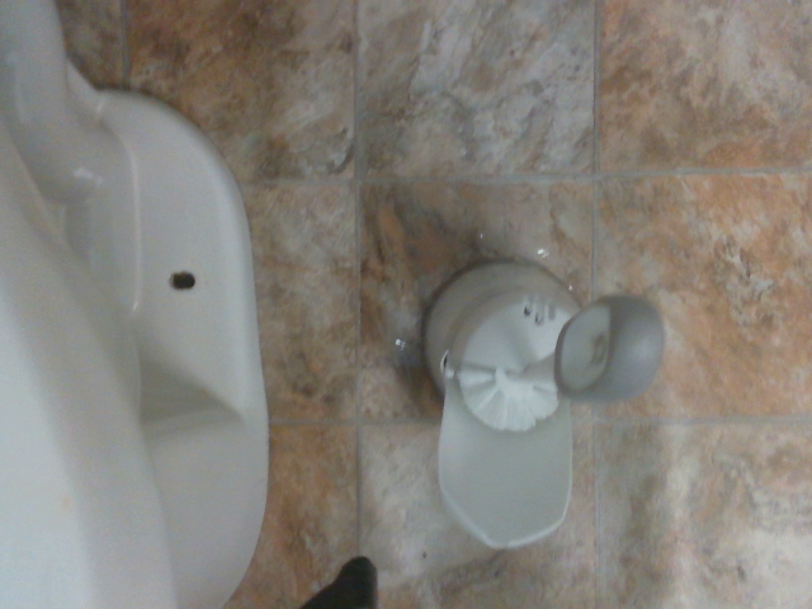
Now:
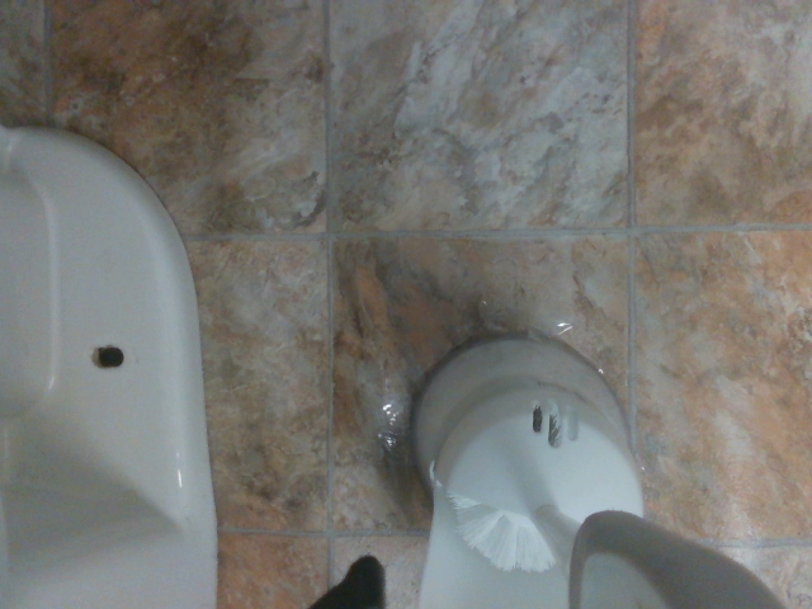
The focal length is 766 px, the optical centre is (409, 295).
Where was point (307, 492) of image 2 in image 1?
[340, 390]
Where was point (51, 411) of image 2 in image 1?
[137, 321]
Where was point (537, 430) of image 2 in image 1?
[527, 314]
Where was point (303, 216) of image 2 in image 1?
[336, 165]
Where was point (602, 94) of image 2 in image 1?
[574, 65]
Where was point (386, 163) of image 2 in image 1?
[402, 120]
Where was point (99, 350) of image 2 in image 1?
[174, 276]
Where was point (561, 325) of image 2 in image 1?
[540, 252]
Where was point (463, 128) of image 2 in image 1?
[464, 92]
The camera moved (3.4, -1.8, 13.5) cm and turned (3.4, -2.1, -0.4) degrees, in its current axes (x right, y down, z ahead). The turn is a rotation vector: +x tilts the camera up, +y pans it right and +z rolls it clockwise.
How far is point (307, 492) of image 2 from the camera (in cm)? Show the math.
Match in image 1: (340, 390)
Lens distortion: small
Without the rotation = (340, 390) rotated by (-3.4, 2.1, 0.4) degrees = (367, 436)
Parallax in x = 367 − 307 = 60 px
Pixels from centre = 367 − 409 = -42 px
Depth = (focal length × move right − pixels from centre × move ahead) / parallax = (766 × 3.4 − (-42) × 13.5) / 60 = (2604.4 − (-567)) / 60 = 3171.4 / 60 = 52.9 cm
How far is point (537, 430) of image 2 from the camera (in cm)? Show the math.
Match in image 1: (527, 314)
Lens distortion: small
Without the rotation = (527, 314) rotated by (-3.4, 2.1, 0.4) degrees = (556, 361)
Parallax in y = 361 − 430 = -69 px
Pixels from centre = 361 − 295 = 66 px
Depth = (focal length × move down − pixels from centre × move ahead) / parallax = (766 × (-1.8) − 66 × 13.5) / (-69) = (-1378.8 − 891) / (-69) = -2269.8 / (-69) = 32.9 cm
